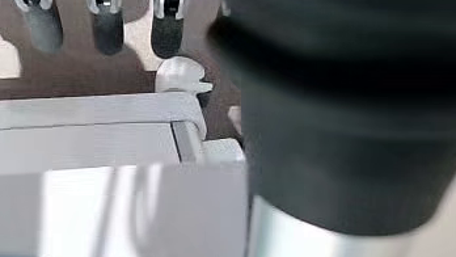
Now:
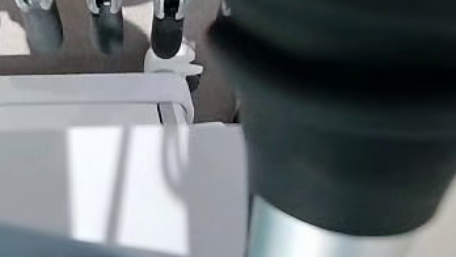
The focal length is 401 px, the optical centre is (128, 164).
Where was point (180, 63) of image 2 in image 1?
[190, 81]
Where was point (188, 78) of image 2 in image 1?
[198, 95]
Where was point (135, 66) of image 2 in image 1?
[147, 84]
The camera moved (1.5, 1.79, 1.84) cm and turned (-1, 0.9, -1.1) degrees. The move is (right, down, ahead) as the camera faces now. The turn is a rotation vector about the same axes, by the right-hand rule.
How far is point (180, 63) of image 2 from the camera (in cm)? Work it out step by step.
In image 1: (190, 81)
Lens distortion: small
Without the rotation = (190, 81) rotated by (1, -0.9, 1.1) degrees = (185, 75)
Disparity in y = 75 - 63 = 12 px
Pixels from centre = 75 - 164 = -89 px
Depth = (focal length * move down - pixels from centre * move ahead) / disparity = (401 * 1.79 - (-89) * 1.84) / 12 = (717.79 - (-163.76)) / 12 = 881.55 / 12 = 73.5 cm
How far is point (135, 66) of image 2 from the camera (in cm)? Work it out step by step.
In image 1: (147, 84)
Lens distortion: small
Without the rotation = (147, 84) rotated by (1, -0.9, 1.1) degrees = (142, 77)
Disparity in y = 77 - 66 = 11 px
Pixels from centre = 77 - 164 = -87 px
Depth = (focal length * move down - pixels from centre * move ahead) / disparity = (401 * 1.79 - (-87) * 1.84) / 11 = (717.79 - (-160.08)) / 11 = 877.87 / 11 = 79.8 cm
